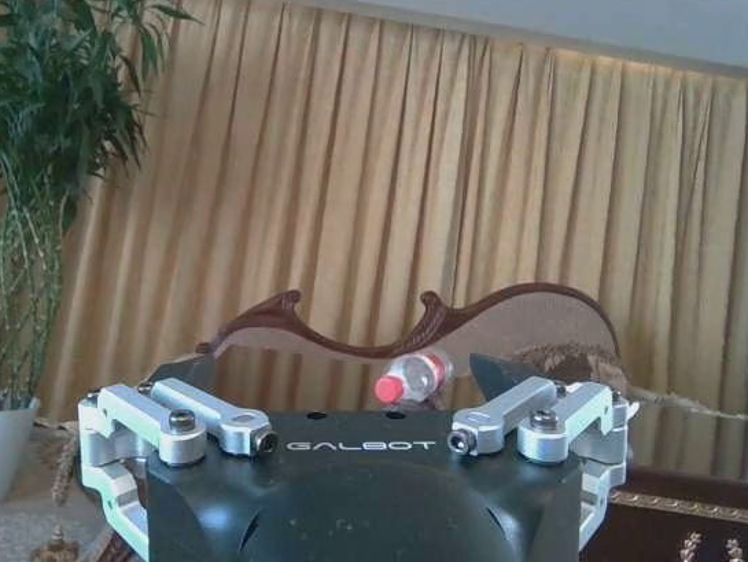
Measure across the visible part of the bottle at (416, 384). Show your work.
True size ≈ 7.1 cm
Opposite edges: (393, 361), (429, 397)
Size in the image = √((429 - 393)² + (397 - 361)²) = 51 px
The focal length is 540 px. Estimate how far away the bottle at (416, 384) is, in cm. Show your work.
Depth = focal length × true size / size in the image = 540 × 7.1 / 51 = 75.2 cm
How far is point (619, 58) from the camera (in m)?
2.869
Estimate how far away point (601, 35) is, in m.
2.510
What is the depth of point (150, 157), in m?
2.718
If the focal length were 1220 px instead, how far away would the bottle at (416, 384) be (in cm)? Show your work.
Depth = focal length × true size / size in the image = 1220 × 7.1 / 51 = 169.8 cm
